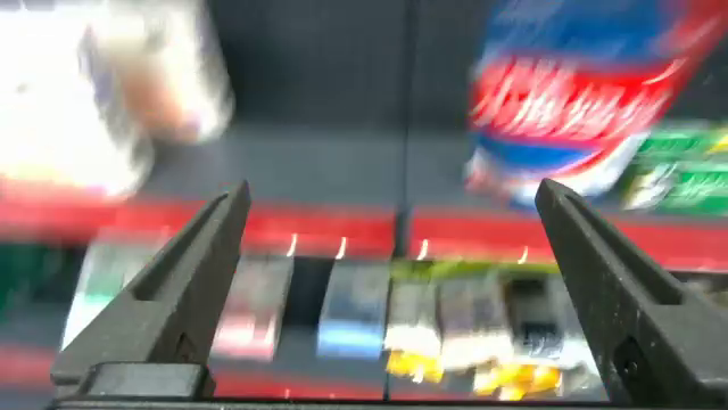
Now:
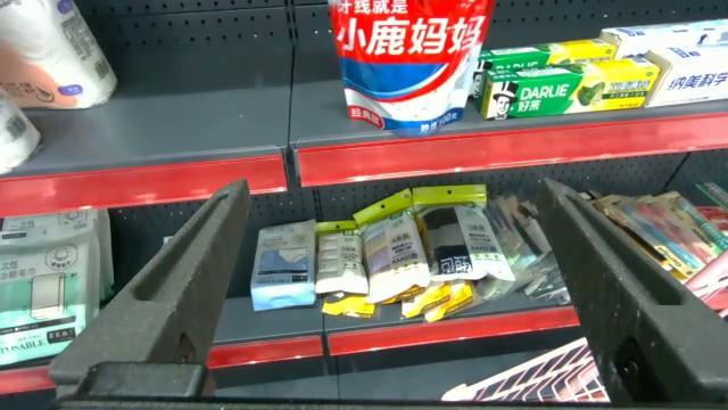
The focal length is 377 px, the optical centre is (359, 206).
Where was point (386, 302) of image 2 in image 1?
[458, 369]
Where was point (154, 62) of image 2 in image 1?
[267, 99]
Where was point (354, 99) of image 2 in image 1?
[477, 171]
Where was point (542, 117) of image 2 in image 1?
[696, 216]
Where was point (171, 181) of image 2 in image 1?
[277, 232]
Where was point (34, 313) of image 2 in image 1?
hidden
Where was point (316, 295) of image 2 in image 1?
[383, 348]
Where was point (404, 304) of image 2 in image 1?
[477, 375]
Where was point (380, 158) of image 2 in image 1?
[499, 240]
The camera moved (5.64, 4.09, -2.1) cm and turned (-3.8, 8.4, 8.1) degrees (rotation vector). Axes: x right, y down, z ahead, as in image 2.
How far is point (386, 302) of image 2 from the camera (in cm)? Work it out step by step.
Same point in image 1: (458, 369)
Lens distortion: small
Without the rotation = (458, 369) rotated by (3.8, -8.4, -8.1) degrees = (418, 325)
Disparity in x = 418 - 386 = 32 px
Pixels from centre = 418 - 359 = 59 px
Depth = (focal length × move right - pixels from centre × move ahead) / disparity = (377 × 5.64 - 59 × (-2.1)) / 32 = (2126.28 - (-123.9)) / 32 = 2250.18 / 32 = 70.3 cm
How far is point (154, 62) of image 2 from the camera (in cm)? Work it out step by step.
Same point in image 1: (267, 99)
Lens distortion: small
Without the rotation = (267, 99) rotated by (3.8, -8.4, -8.1) degrees = (186, 84)
Disparity in x = 186 - 154 = 32 px
Pixels from centre = 186 - 359 = -173 px
Depth = (focal length × move right - pixels from centre × move ahead) / disparity = (377 × 5.64 - (-173) × (-2.1)) / 32 = (2126.28 - 363.3) / 32 = 1762.98 / 32 = 55.1 cm
